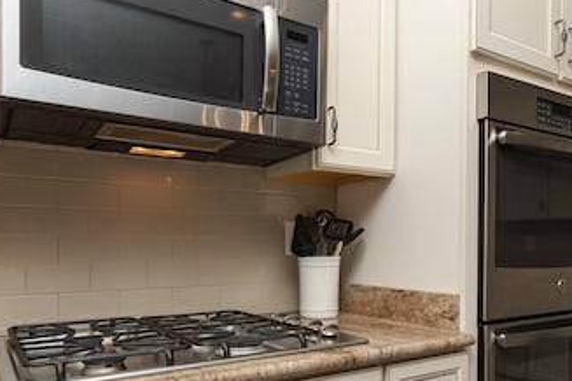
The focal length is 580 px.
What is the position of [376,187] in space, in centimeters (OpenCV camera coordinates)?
(31, 0, 193)

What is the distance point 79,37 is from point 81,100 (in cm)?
14

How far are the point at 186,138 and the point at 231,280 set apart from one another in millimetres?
553

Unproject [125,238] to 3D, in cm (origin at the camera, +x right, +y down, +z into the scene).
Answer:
(-47, 15, 171)

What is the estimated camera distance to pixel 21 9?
1229 mm

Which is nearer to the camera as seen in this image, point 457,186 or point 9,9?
point 9,9

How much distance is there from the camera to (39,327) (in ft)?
4.80

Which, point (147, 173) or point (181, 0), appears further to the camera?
point (147, 173)

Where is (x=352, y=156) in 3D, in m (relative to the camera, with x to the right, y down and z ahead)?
(0.20, -0.10, 1.75)

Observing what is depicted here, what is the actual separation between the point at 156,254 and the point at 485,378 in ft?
3.43

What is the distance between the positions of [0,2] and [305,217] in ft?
3.64

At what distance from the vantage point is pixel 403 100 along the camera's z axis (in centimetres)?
185

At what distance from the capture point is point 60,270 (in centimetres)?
160

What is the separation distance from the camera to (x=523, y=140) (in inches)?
66.9

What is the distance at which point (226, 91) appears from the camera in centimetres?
149

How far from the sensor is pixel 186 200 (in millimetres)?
1831

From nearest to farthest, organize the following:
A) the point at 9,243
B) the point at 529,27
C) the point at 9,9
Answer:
the point at 9,9 < the point at 9,243 < the point at 529,27

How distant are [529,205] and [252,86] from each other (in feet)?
3.03

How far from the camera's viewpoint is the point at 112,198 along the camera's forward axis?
1706 mm

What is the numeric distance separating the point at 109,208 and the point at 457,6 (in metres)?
1.16

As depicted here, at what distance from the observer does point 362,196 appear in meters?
1.99

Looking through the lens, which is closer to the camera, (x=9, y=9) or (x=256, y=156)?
(x=9, y=9)

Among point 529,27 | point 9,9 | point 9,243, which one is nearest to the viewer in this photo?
point 9,9
